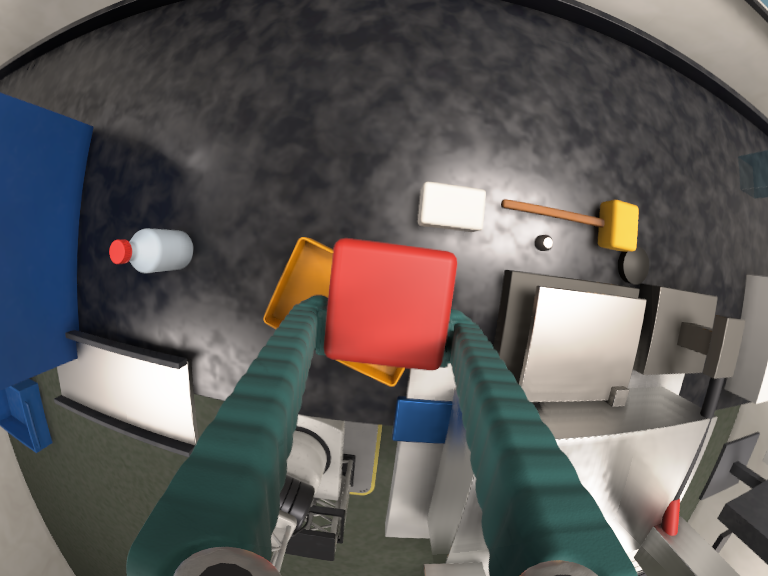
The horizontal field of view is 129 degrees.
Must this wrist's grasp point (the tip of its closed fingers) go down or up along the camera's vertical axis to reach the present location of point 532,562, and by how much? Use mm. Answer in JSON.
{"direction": "down", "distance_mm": 19}

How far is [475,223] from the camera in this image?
0.456 m

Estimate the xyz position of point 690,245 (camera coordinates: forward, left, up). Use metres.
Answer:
(0.505, -0.638, 0.088)

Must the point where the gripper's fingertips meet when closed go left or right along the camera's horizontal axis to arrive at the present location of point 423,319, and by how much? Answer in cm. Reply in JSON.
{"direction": "right", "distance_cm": 2.8}

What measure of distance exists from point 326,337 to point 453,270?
0.103m

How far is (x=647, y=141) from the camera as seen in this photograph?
1.587 feet

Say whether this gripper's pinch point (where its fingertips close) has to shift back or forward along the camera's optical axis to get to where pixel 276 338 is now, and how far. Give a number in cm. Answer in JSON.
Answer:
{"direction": "back", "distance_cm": 12.2}

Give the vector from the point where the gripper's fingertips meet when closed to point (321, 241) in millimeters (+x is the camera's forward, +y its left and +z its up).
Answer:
(208, 95, 108)

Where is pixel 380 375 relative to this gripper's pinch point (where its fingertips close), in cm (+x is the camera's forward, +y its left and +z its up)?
(20.9, 0.6, -9.6)

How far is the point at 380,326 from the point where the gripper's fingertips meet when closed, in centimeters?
6.1

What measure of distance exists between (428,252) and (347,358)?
9.6 cm

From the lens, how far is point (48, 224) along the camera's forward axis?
1.366 feet

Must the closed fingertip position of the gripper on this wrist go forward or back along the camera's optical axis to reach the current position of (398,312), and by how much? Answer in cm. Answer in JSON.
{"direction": "back", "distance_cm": 6.2}

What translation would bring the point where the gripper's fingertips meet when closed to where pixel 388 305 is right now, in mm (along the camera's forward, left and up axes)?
(-62, -3, 25)

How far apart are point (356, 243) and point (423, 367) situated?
10.2 cm

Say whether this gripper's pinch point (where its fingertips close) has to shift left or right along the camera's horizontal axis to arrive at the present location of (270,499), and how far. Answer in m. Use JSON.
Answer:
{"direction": "left", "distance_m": 0.031}

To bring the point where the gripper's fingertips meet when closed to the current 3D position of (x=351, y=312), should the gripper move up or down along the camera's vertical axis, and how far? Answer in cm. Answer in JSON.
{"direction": "up", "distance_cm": 2.0}

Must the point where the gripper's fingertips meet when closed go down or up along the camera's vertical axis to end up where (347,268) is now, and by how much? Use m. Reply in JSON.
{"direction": "up", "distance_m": 0.051}

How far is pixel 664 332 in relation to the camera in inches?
18.26

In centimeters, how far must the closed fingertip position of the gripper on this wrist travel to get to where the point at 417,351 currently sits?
6.4
